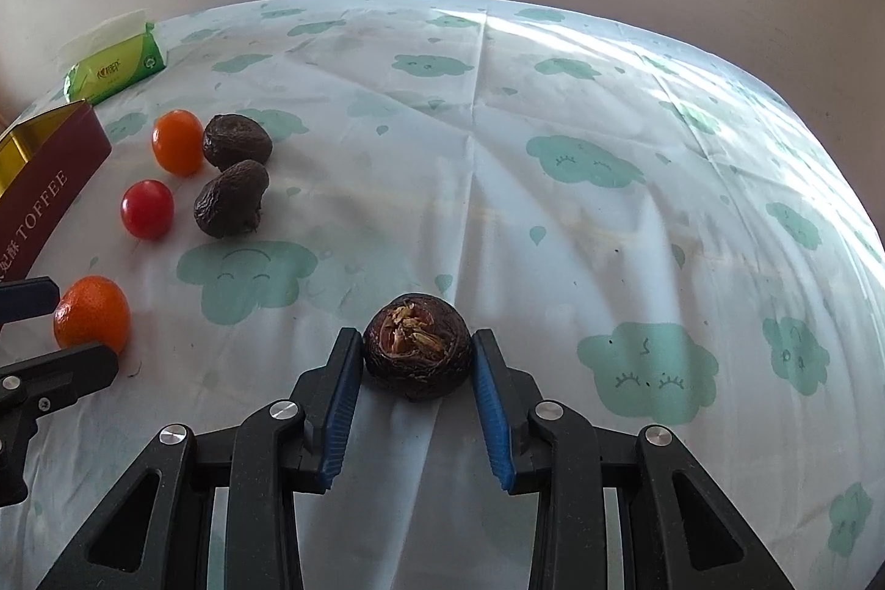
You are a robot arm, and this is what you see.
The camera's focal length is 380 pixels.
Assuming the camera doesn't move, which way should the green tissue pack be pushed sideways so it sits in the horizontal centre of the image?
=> right
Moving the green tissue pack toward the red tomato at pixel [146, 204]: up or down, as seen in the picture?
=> down
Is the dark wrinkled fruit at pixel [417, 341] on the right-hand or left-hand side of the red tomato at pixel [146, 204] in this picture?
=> right
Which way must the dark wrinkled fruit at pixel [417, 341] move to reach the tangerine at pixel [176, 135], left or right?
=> left
